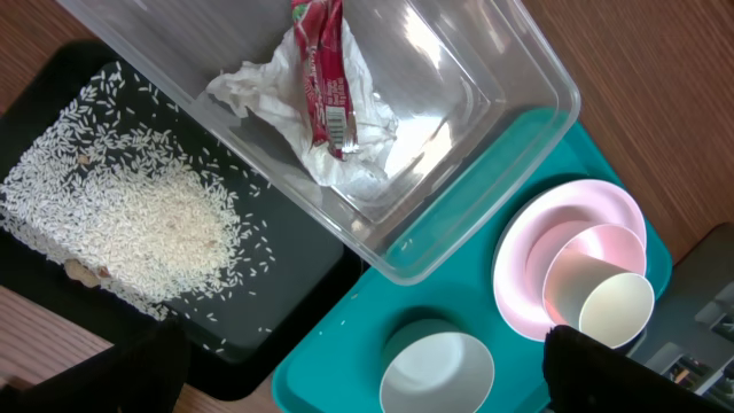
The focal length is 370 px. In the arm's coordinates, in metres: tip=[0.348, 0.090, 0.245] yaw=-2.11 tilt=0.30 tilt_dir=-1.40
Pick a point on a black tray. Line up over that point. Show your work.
Black tray: pixel (225, 376)
Going straight down, the gripper lands at: (305, 180)
Offset right in the image ≈ -0.081 m
Offset up in the image ≈ -0.193 m
Image right, in the arm's axes = (cos(yaw), sin(yaw)) = (cos(-2.11), sin(-2.11)) = (-0.513, -0.858)
Image up, in the arm's axes = (-sin(yaw), cos(yaw)) = (0.858, -0.513)
Move = offset right × image right + offset up × image up = -0.081 × (-0.513, -0.858) + (-0.193) × (0.858, -0.513) = (-0.124, 0.169) m
Goal = tip + move = (0.348, 0.090) + (-0.124, 0.169) = (0.224, 0.259) m
Length of the move = √((-0.124)² + 0.169²) = 0.210 m
Lined up to begin with (within 0.02 m)? 0.210 ≥ 0.02, so no
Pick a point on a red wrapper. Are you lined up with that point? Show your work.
Red wrapper: pixel (319, 34)
Going straight down, the gripper lands at: (305, 180)
Offset right in the image ≈ 0.012 m
Offset up in the image ≈ 0.108 m
Image right, in the arm's axes = (cos(yaw), sin(yaw)) = (cos(-2.11), sin(-2.11)) = (-0.513, -0.858)
Image up, in the arm's axes = (-sin(yaw), cos(yaw)) = (0.858, -0.513)
Move = offset right × image right + offset up × image up = 0.012 × (-0.513, -0.858) + 0.108 × (0.858, -0.513) = (0.087, -0.066) m
Goal = tip + move = (0.348, 0.090) + (0.087, -0.066) = (0.435, 0.024) m
Length of the move = √(0.087² + (-0.066)²) = 0.109 m
Lined up (within 0.02 m)? 0.109 ≥ 0.02, so no
